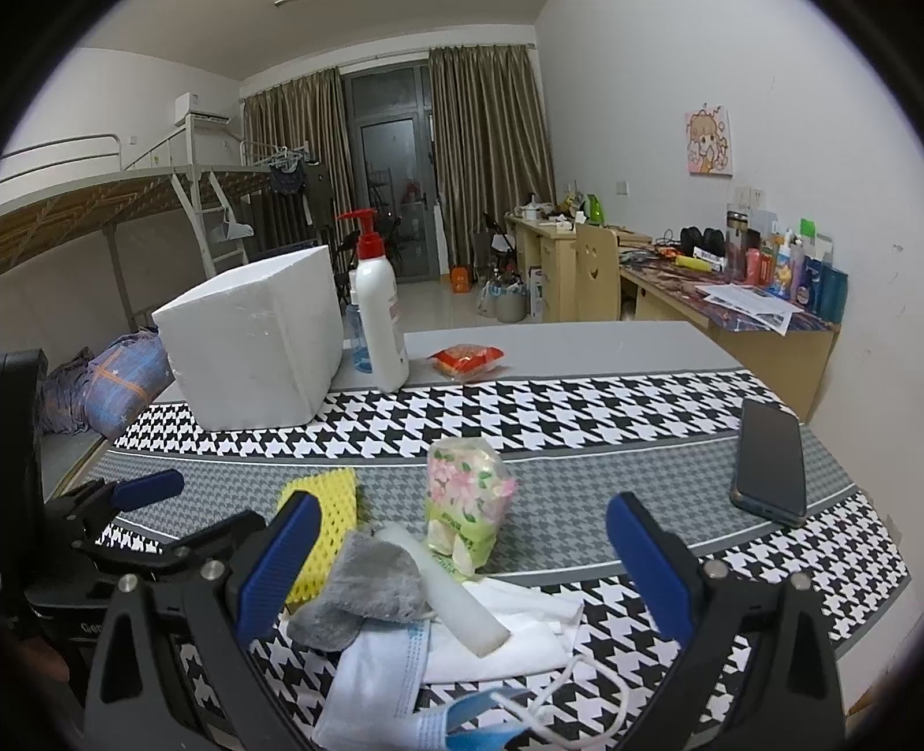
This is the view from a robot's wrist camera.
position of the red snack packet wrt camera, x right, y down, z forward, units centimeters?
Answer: (0.1, -3.3, 38.7)
